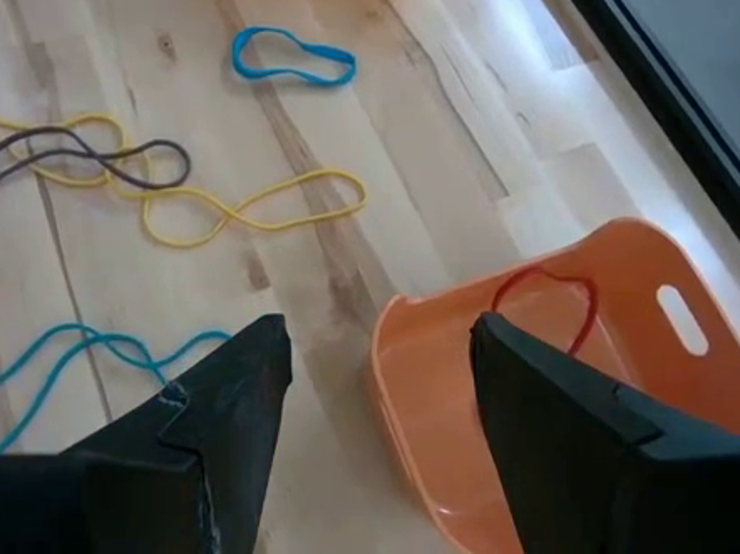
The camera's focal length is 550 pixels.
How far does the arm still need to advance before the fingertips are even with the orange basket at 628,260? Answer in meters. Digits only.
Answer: 0.142
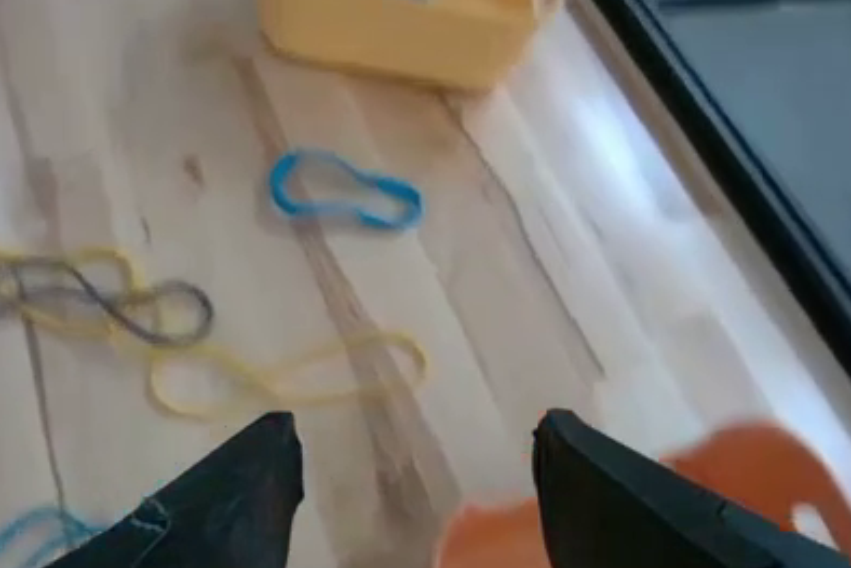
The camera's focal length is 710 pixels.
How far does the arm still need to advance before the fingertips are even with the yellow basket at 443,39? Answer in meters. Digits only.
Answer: 0.278
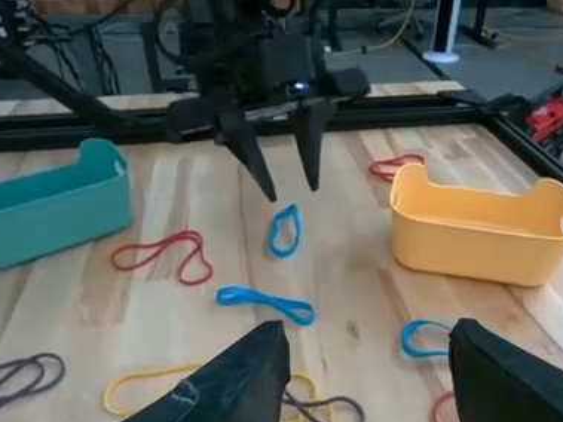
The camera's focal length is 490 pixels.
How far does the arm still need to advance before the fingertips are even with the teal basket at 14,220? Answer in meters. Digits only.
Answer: 0.282
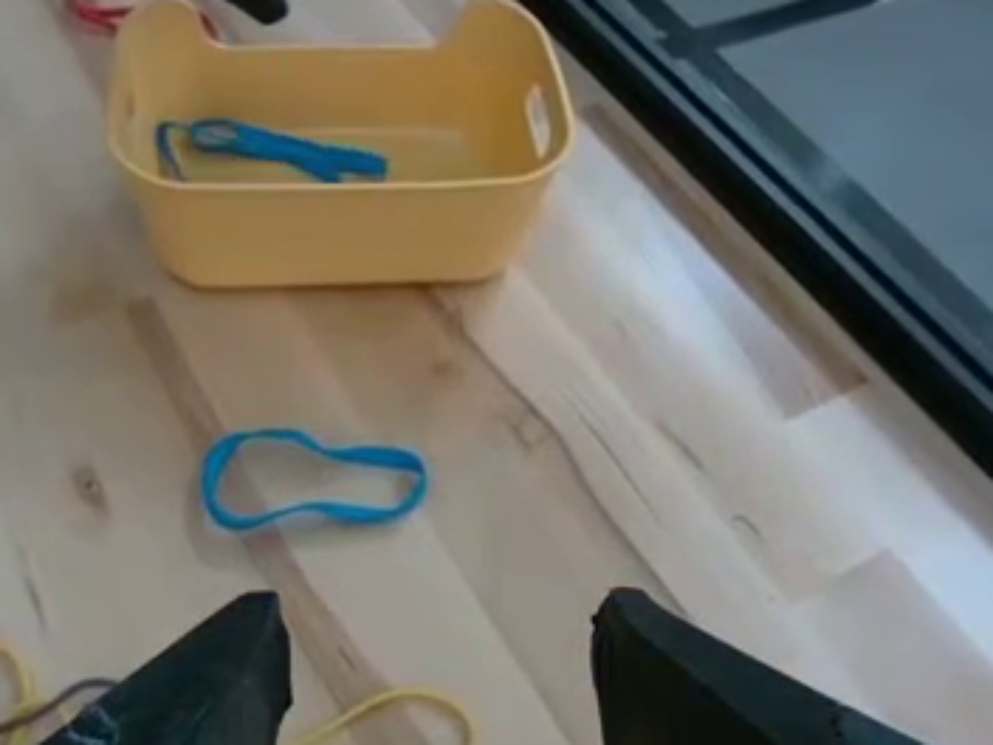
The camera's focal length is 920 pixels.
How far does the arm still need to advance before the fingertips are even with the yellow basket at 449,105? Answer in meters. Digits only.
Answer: 0.309
